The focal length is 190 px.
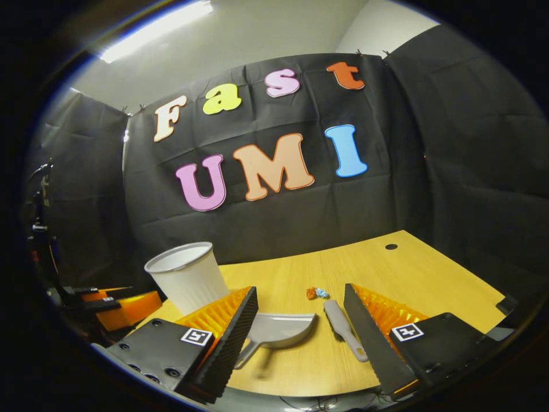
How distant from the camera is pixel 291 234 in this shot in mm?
839

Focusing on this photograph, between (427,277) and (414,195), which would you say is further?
(414,195)

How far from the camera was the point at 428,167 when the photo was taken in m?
0.763

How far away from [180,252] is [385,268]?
63.0cm

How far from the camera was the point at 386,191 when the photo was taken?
781 millimetres

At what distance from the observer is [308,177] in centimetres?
80.7

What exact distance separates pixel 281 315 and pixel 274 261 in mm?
428

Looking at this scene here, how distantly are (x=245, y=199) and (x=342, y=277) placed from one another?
0.548 meters

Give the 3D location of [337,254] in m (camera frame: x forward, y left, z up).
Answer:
(0.735, -0.262, -0.227)

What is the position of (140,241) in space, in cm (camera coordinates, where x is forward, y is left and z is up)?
(91.7, 82.7, -21.7)

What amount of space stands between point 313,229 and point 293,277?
0.287 metres

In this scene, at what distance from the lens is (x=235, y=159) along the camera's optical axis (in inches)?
32.80

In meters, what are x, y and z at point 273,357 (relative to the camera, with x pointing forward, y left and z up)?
(0.269, 0.015, -0.354)

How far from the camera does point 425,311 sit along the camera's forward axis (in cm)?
25.4

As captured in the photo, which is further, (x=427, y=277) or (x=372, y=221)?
(x=372, y=221)

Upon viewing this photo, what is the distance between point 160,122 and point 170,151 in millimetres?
263

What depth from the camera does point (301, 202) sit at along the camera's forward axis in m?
0.820

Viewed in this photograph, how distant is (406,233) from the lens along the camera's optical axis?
0.731 metres

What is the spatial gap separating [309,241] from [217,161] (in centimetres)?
60.1

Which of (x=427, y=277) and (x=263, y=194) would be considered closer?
(x=427, y=277)

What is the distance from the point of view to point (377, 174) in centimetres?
77.7
